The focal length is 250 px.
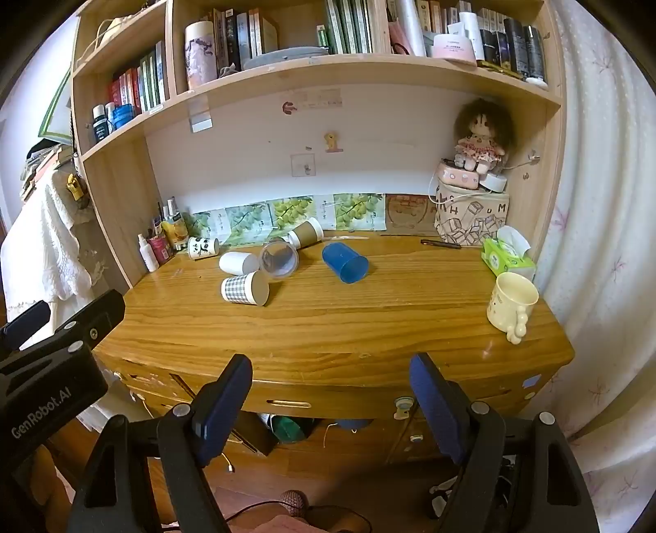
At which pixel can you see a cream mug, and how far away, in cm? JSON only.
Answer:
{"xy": [510, 306], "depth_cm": 34.8}

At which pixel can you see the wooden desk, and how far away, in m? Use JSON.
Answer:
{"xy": [328, 324], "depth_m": 0.450}

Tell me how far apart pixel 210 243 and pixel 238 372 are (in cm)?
66.7

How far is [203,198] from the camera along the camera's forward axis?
0.73 metres

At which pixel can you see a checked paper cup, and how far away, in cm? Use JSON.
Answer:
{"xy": [245, 288], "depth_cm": 46.3}

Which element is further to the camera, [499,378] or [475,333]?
[475,333]

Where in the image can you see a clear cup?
(279, 259)

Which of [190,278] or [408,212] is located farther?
[408,212]

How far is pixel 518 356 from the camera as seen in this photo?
1.114ft

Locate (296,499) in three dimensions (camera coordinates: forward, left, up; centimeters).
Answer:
(69.5, 13.1, -77.9)

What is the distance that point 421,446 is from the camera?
65.5 cm

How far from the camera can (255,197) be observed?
727 millimetres

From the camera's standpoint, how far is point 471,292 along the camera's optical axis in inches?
18.92

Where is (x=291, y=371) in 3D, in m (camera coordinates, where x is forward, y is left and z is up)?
(0.376, 0.062, -0.126)

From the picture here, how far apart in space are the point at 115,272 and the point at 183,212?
32.3 cm

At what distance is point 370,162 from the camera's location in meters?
0.64

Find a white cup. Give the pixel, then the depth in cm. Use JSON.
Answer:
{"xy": [238, 263], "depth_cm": 55.5}

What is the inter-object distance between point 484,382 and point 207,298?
588 mm

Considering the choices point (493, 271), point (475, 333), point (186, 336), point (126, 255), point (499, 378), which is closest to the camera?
point (499, 378)

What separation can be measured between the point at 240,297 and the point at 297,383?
213 mm

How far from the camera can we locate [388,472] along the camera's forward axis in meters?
0.78

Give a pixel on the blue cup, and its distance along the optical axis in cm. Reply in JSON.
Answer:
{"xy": [345, 263], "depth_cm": 50.1}

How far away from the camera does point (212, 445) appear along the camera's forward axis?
2.63 inches
